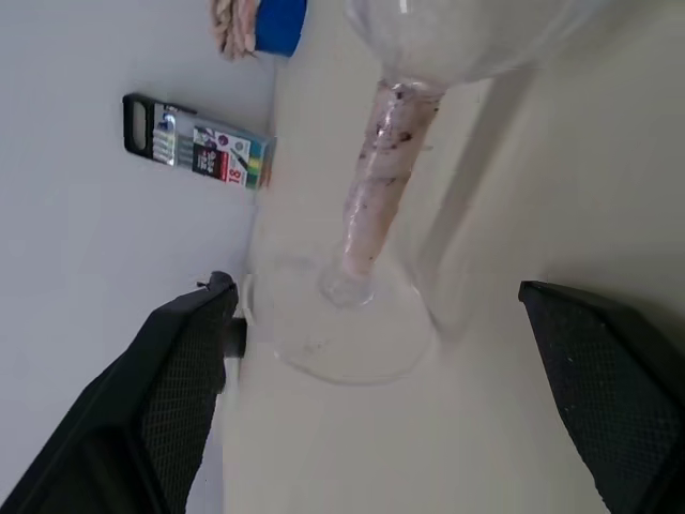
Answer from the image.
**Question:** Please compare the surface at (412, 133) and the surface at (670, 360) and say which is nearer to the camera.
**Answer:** surface at (670, 360)

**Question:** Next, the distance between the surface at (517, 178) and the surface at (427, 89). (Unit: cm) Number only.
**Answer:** 3.5

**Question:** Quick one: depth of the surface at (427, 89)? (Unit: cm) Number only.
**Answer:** 10.0

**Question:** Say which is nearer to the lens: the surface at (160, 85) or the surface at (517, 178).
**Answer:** surface at (517, 178)

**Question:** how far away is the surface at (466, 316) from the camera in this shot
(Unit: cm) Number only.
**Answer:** 13.1

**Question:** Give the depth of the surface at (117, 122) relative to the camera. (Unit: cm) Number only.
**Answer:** 53.8

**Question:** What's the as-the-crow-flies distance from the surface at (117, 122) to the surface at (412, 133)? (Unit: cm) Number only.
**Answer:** 54.6

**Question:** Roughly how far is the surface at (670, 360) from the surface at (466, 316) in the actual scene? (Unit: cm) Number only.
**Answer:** 6.9

